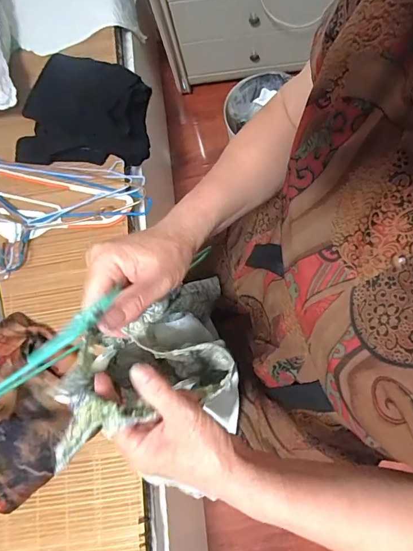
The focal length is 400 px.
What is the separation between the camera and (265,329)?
479 millimetres

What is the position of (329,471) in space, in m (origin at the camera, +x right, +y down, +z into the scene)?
(0.109, 0.168, 0.344)

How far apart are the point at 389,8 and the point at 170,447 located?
1.120 feet

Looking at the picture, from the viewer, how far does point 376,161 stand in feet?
0.838

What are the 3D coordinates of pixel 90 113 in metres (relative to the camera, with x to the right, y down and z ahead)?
(-0.220, -0.317, 0.782)

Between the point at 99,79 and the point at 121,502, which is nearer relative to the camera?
the point at 121,502

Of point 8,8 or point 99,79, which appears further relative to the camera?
point 8,8

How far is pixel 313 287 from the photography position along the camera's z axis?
30.8cm

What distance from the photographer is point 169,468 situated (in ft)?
1.053

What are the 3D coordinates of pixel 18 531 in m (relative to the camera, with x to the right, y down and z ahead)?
(-0.288, 0.399, 0.688)

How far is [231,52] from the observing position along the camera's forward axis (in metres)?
1.074

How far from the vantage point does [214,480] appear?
31.9cm

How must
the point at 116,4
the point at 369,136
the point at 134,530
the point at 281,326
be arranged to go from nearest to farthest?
1. the point at 369,136
2. the point at 281,326
3. the point at 134,530
4. the point at 116,4

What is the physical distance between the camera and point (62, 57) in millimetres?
829

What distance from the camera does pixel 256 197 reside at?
1.342 feet

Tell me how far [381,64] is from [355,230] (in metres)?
0.114

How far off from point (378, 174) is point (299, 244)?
84 millimetres

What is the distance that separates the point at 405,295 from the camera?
0.852 feet

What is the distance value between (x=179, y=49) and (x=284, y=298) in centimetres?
94.8

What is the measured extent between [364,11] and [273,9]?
0.878m

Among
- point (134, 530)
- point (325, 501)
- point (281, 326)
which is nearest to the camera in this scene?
point (325, 501)

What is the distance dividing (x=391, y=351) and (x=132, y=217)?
59.6 centimetres

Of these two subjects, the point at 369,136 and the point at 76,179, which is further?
the point at 76,179
